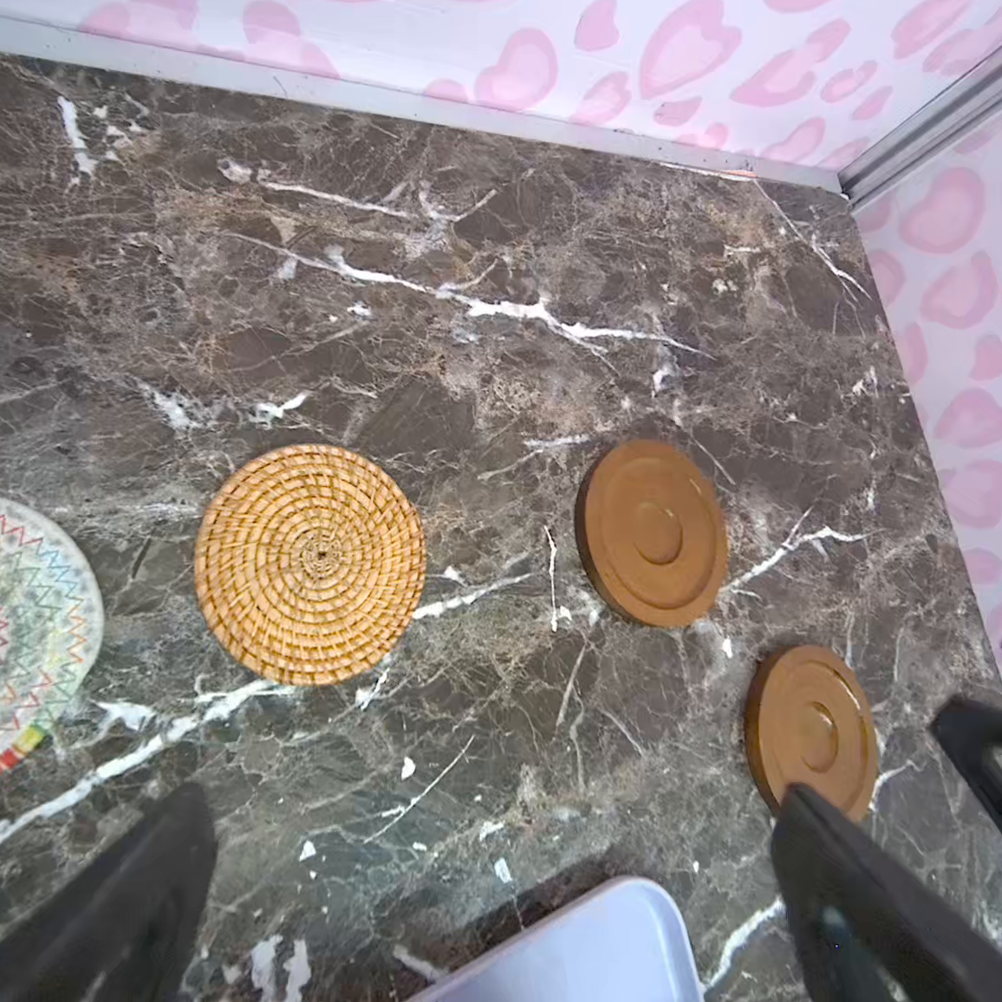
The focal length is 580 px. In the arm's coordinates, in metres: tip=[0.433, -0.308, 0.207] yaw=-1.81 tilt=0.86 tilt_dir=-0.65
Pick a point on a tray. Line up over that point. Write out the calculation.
Tray: at (578, 946)
Where the gripper would land: (300, 729)
Error right in the image ≈ 0.140 m
Error up in the image ≈ -0.099 m
Image right, in the arm's axes = (cos(yaw), sin(yaw)) = (cos(-1.81), sin(-1.81)) = (-0.237, -0.972)
Image up, in the arm's axes = (-sin(yaw), cos(yaw)) = (0.972, -0.237)
Move = error right · image right + error up · image up = 0.140 · (-0.237, -0.972) + (-0.099) · (0.972, -0.237) = (-0.129, -0.113) m
Target = tip + move = (0.433, -0.308) + (-0.129, -0.113) = (0.304, -0.421) m
Distance to move = √((-0.129)² + (-0.113)²) = 0.171 m
Lined up to begin with (within 0.02 m)? 0.171 ≥ 0.02, so no
